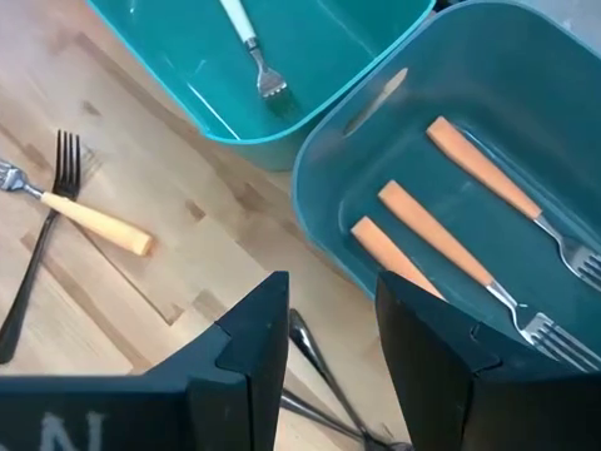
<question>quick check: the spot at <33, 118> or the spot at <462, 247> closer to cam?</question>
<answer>the spot at <462, 247></answer>
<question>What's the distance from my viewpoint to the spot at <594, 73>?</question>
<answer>23.0 cm</answer>
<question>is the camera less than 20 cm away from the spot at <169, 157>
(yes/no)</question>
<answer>no</answer>
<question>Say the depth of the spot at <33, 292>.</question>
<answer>35.3 cm</answer>
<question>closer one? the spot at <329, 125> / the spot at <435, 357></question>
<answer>the spot at <435, 357></answer>
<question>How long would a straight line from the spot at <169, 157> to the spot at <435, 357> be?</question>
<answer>33.1 cm</answer>
